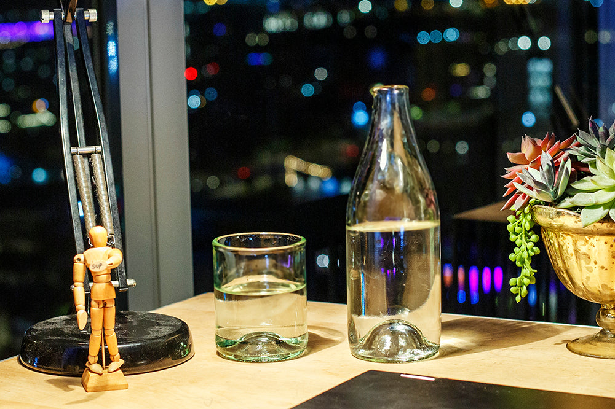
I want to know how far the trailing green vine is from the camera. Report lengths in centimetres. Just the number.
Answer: 91.0
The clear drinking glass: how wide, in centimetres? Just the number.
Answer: 7.9
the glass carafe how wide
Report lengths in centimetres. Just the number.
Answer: 7.9
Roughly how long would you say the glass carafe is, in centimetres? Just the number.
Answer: 23.9
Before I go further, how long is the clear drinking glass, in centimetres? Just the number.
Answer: 11.1
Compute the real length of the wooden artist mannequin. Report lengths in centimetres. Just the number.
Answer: 12.8
